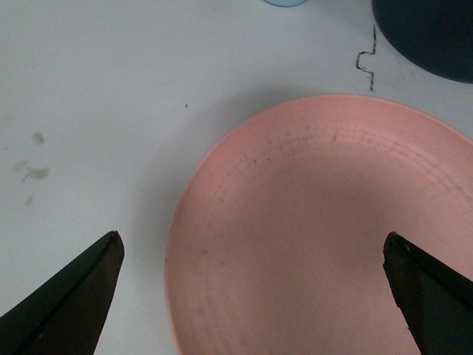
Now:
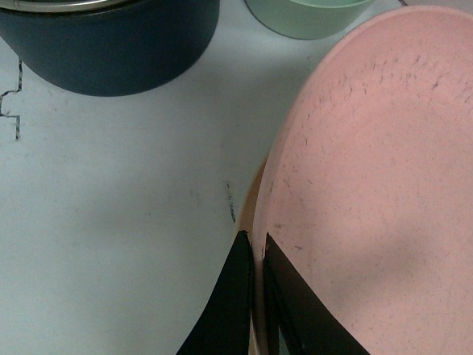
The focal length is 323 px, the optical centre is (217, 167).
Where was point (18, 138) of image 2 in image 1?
[372, 89]
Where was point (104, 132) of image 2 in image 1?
[446, 107]
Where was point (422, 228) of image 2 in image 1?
out of view
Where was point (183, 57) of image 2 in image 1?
out of view
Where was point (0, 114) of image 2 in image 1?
[358, 67]
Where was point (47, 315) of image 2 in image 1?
hidden
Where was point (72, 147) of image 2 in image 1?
[417, 110]
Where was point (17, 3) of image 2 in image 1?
out of view
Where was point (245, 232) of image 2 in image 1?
on the gripper
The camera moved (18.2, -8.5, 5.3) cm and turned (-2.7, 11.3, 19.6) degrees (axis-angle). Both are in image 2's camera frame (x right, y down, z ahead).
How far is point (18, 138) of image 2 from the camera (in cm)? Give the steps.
Match in image 1: (372, 89)
Lens distortion: small
With the camera's turn undone = (372, 89) rotated by (2.7, -11.3, -19.6) degrees = (267, 43)
Parallax in x = 267 - 18 = 249 px
Pixels from centre = 267 - 217 = 50 px
Depth = (focal length * move right - pixels from centre * move ahead) / parallax = (323 * 18.2 - 50 * 5.3) / 249 = (5878.6 - 265) / 249 = 5613.6 / 249 = 22.5 cm
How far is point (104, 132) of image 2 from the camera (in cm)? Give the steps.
Match in image 1: (446, 107)
Lens distortion: small
With the camera's turn undone = (446, 107) rotated by (2.7, -11.3, -19.6) degrees = (333, 41)
Parallax in x = 333 - 104 = 229 px
Pixels from centre = 333 - 217 = 116 px
Depth = (focal length * move right - pixels from centre * move ahead) / parallax = (323 * 18.2 - 116 * 5.3) / 229 = (5878.6 - 614.8) / 229 = 5263.8 / 229 = 23.0 cm
